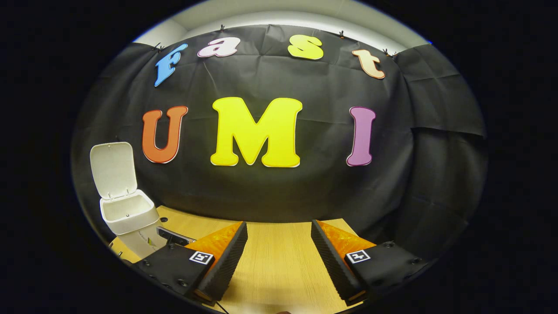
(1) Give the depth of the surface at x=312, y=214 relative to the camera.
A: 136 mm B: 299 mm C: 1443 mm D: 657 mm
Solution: D
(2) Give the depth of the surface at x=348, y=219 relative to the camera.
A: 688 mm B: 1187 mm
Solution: A
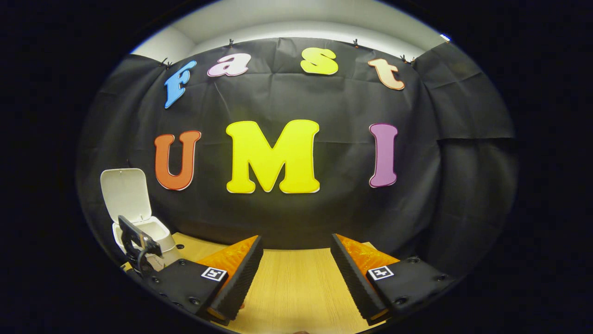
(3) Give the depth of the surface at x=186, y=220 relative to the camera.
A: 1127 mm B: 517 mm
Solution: B
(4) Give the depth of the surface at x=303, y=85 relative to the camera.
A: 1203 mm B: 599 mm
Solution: B
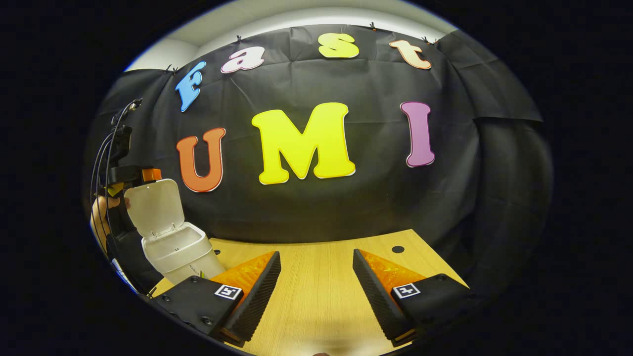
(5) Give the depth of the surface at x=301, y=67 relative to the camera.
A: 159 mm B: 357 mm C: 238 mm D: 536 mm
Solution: D
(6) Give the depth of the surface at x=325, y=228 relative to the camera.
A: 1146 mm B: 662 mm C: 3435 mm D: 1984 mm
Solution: B
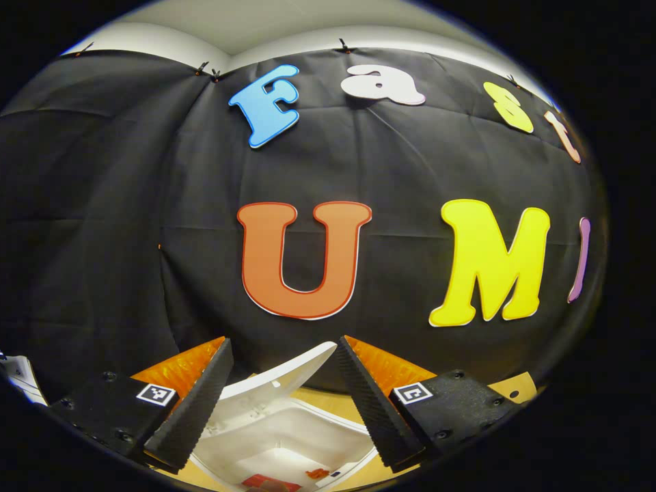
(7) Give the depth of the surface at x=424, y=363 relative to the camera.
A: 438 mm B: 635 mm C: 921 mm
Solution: A
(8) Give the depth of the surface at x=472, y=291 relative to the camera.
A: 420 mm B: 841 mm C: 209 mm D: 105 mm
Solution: A
